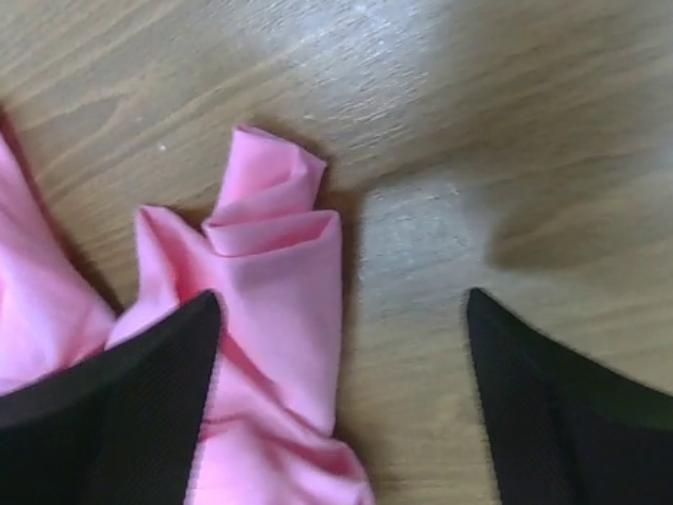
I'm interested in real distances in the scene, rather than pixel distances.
Tell me how far it is between the point at (504, 317) and the point at (507, 25). Answer: 66 mm
From the camera, how far is the point at (184, 96)? Answer: 169 mm
What's the straight distance from the point at (605, 329) over to the point at (665, 334)? Answer: 15 mm
What's the camera depth reading for the point at (665, 334)? Answer: 148 mm
Who's closer to the camera, the point at (504, 317) or the point at (605, 329)? Answer: The point at (504, 317)
Given 300 mm, is the point at (184, 91) nearer the camera than that? Answer: Yes
distance the point at (184, 96) and the point at (291, 468) Answer: 123 mm
